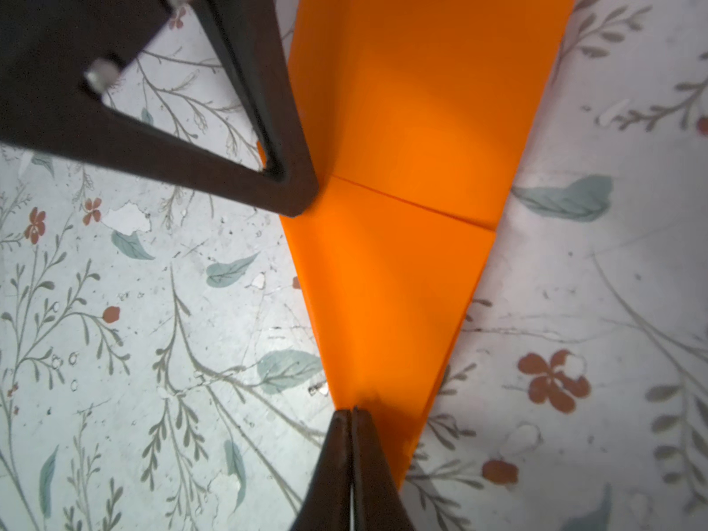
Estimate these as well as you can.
Prompt: Let me know the depth of the spot at pixel (x=340, y=376). Give it in inches.
Response: Roughly 4.0 in from the viewpoint.

Prompt: Of the spot at pixel (x=312, y=24) and the spot at pixel (x=467, y=321), which has the smaller depth?
Response: It looks like the spot at pixel (x=467, y=321) is nearer.

Prompt: depth from camera for the spot at pixel (x=482, y=22)
Give it in inches.
Response: It's about 4.0 in away.

Prompt: the spot at pixel (x=248, y=87) further from lens than the spot at pixel (x=374, y=104)
Response: no

Prompt: How far away does the spot at pixel (x=656, y=292) sit from the point where this was shot, in inches?
Response: I'd say 3.1 in.

